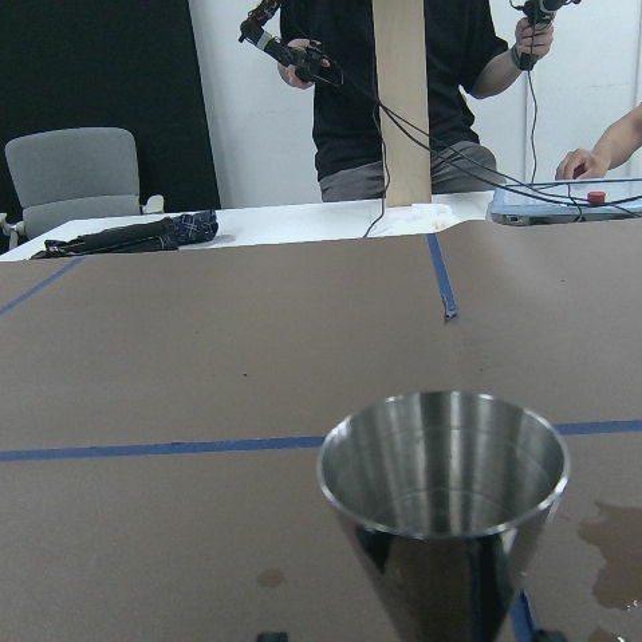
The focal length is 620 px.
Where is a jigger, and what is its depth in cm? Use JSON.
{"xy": [442, 484], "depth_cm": 14.0}
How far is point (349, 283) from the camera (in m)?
0.569
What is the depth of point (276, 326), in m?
0.490
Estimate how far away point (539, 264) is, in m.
0.572
